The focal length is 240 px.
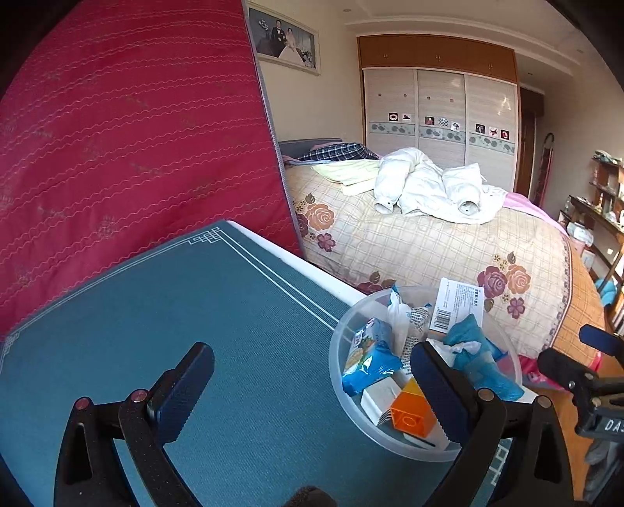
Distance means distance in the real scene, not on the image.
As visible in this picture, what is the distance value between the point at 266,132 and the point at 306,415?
861 mm

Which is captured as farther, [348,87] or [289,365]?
[348,87]

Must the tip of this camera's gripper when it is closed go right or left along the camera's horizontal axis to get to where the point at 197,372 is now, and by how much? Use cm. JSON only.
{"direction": "left", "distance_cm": 4.9}

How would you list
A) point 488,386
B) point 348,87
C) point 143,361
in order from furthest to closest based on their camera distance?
1. point 348,87
2. point 143,361
3. point 488,386

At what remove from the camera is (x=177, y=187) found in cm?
57.5

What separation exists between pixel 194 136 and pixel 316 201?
0.587m

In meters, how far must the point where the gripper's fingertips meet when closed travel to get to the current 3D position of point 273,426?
0.131

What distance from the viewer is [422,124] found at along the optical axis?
263.4 centimetres

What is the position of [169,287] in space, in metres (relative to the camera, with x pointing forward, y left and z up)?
(0.366, 0.251, -0.021)

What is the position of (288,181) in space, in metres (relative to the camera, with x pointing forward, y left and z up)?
(1.096, 0.119, 0.451)

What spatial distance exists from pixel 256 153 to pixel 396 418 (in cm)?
82.5

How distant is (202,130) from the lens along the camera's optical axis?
588 mm

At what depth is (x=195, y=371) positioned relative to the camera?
88 millimetres

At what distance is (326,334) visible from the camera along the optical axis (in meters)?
0.289

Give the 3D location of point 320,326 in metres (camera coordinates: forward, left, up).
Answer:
(0.300, -0.009, -0.064)

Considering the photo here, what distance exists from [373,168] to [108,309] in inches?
44.40

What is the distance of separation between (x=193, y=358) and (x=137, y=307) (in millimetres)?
338

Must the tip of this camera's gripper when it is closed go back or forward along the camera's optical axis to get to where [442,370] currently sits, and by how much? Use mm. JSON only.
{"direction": "back", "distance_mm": 49}

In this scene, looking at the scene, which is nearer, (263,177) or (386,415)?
(386,415)

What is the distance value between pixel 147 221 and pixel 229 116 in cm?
43.2

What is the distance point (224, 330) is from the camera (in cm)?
29.6

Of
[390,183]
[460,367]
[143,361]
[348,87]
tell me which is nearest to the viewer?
[460,367]

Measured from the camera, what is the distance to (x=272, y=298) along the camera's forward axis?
1.133 ft

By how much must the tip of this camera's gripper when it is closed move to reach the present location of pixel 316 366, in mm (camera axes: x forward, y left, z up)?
(122, -3, -65)

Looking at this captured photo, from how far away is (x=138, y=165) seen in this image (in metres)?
0.483

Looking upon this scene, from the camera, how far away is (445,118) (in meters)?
2.411

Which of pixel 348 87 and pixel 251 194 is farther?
pixel 348 87
